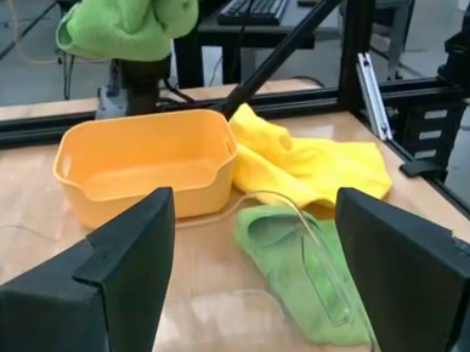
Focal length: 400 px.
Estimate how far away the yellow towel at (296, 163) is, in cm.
49.4
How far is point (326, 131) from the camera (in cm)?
64.9
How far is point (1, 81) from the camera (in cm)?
317.6
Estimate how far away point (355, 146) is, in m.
0.579
